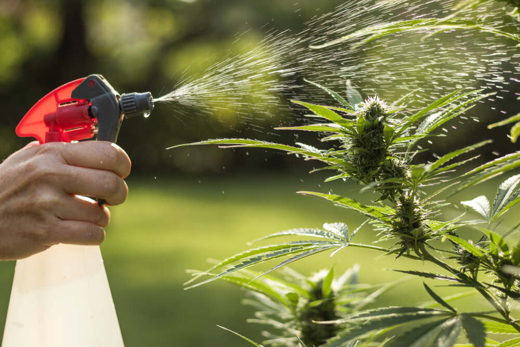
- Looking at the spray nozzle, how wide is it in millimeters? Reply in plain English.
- Probably around 20 mm.
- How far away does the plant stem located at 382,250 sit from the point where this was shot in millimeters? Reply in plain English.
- It's roughly 493 mm from the lens.
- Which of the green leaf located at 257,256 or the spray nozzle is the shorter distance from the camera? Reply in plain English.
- The green leaf is closer.
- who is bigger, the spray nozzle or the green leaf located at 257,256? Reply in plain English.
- Going with the green leaf.
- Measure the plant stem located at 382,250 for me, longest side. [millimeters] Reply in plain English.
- My estimate is 49 mm.
